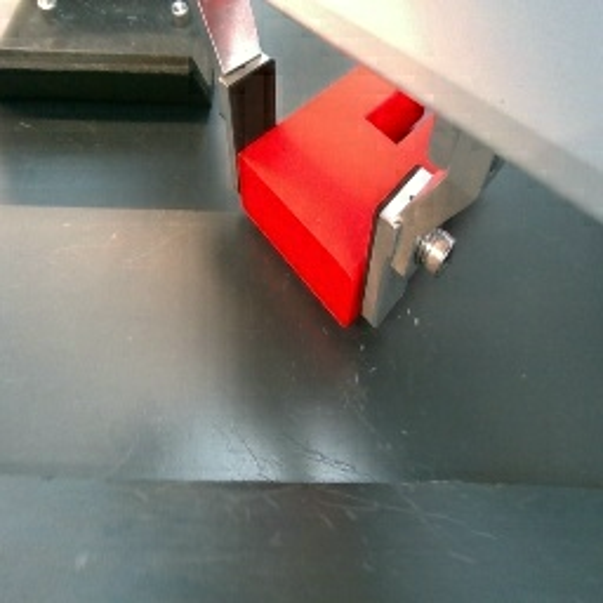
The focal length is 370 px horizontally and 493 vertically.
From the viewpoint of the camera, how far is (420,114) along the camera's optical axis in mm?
190

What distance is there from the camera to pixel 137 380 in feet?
0.454

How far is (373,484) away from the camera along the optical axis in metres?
0.116

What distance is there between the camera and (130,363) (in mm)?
141

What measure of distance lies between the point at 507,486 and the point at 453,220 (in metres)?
0.092

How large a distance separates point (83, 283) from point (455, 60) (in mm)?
150

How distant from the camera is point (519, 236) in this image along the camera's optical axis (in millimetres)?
169

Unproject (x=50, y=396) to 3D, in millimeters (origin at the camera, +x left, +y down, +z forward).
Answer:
(90, 27, 135)

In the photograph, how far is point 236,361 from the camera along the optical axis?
0.467ft

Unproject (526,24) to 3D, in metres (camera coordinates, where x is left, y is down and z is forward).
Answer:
(-0.036, -0.032, 0.057)

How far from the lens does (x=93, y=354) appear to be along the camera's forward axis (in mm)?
142

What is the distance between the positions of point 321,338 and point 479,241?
0.271ft

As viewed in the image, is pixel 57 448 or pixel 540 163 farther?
pixel 57 448

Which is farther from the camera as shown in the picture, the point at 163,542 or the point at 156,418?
the point at 156,418

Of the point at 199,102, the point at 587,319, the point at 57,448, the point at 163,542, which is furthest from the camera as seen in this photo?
the point at 199,102

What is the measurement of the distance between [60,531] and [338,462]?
0.277 ft

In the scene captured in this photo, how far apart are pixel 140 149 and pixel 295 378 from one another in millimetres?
119

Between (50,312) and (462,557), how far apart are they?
0.524 feet

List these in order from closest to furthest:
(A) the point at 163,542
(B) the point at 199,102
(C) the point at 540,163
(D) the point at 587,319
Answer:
(C) the point at 540,163, (A) the point at 163,542, (D) the point at 587,319, (B) the point at 199,102

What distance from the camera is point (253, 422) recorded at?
13.4cm

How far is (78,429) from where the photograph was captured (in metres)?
0.131

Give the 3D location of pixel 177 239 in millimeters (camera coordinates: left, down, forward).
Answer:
(52, -21, 163)
